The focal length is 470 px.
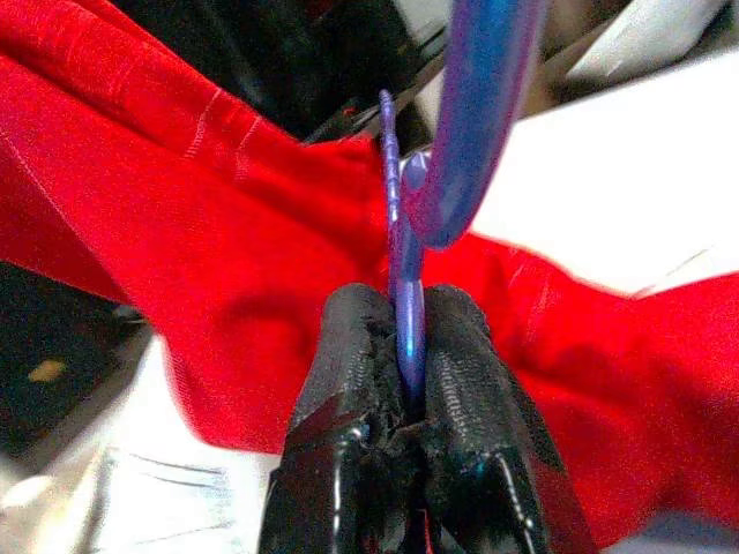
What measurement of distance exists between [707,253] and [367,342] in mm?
287

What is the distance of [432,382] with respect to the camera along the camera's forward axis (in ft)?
0.217

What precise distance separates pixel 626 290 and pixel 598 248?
5.3cm

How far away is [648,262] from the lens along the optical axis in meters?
0.291

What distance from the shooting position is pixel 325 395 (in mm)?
63

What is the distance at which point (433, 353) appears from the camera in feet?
0.229

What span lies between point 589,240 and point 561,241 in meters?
0.022

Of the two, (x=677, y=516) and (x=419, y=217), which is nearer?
(x=419, y=217)

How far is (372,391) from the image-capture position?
63 millimetres

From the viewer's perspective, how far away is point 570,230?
0.363 m

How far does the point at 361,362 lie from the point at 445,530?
24 millimetres

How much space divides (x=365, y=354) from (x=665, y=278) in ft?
0.878

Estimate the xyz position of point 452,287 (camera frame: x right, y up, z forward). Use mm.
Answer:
(15, -3, 86)

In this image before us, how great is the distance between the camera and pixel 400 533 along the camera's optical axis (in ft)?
0.193

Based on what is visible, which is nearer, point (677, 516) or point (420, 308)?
point (420, 308)

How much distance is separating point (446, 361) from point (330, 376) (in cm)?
1.7

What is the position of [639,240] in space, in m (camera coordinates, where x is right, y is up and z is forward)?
(0.179, 0.021, 0.312)

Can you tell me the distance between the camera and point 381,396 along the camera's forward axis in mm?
64

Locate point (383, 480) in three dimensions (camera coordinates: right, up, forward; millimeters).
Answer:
(2, -25, 57)

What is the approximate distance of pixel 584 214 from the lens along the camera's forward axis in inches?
14.60

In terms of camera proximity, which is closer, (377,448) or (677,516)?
(377,448)
